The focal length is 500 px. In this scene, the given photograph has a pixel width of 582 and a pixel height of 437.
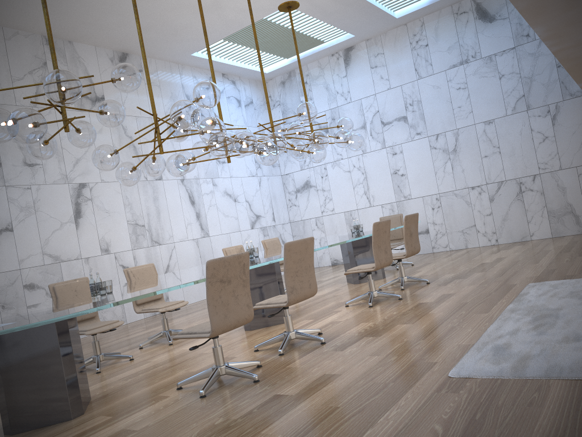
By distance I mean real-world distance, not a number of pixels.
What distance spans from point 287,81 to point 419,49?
3.46 metres

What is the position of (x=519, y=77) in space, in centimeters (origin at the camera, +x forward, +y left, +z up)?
(976, -443, 272)

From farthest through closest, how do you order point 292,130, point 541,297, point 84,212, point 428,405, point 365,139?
point 365,139
point 84,212
point 292,130
point 541,297
point 428,405

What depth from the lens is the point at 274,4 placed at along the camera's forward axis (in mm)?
8816

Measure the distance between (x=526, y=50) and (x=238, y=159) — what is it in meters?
6.42

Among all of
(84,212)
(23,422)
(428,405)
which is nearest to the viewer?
(428,405)

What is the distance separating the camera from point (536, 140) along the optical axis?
31.8ft

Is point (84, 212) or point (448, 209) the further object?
point (448, 209)

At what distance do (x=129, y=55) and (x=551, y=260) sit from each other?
26.8ft

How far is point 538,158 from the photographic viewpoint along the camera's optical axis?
9.70 m

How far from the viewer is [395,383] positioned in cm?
327

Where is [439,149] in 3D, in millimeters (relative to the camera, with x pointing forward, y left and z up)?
(10768, -3163, 1475)

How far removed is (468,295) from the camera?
570 cm

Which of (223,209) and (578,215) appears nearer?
(578,215)

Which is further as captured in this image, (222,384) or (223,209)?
(223,209)

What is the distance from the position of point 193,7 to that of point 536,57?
6.41m

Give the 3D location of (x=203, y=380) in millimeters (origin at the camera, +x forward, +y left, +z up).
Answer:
(4190, 725, -1349)

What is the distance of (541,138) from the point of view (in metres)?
9.63

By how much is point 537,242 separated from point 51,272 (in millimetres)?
8444

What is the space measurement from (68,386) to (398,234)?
7.05m

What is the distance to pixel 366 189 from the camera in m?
11.8

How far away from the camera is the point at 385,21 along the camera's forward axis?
10.6m

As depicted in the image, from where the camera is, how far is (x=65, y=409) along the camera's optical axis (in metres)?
3.79
